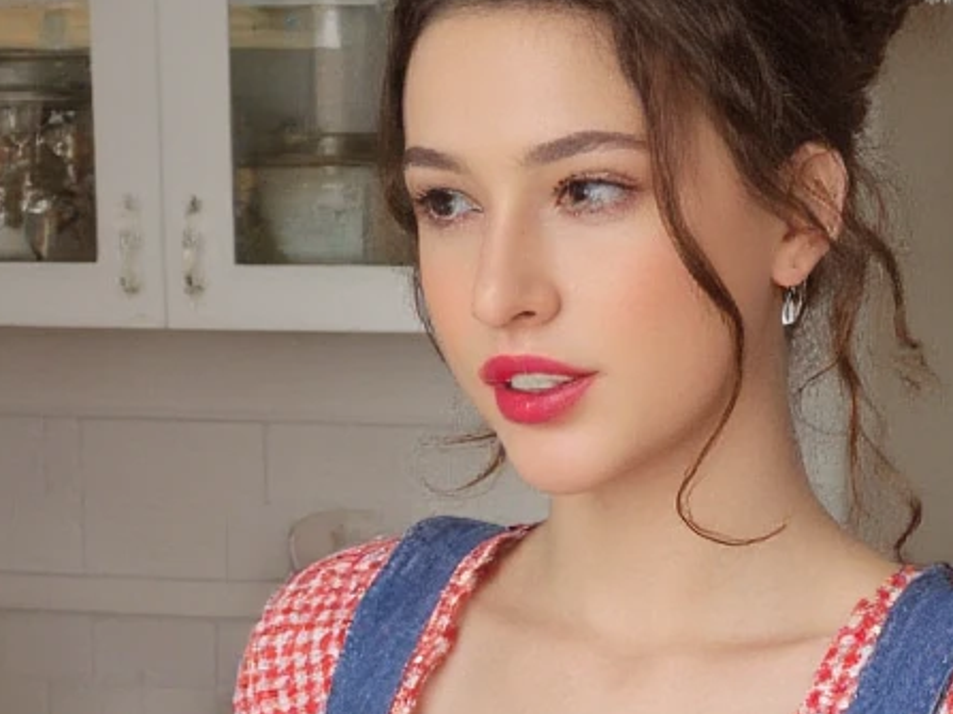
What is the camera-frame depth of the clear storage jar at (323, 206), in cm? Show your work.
Edge pixels: (244, 213), (391, 214)
Actual size across the view ~ 15.5 cm
Apparent size = sqrt((391 - 244)**2 + (214 - 213)**2) = 147 px
Focal length ~ 2630 px
Distance = focal length * actual size / apparent size = 2630 * 15.5 / 147 = 277.3 cm
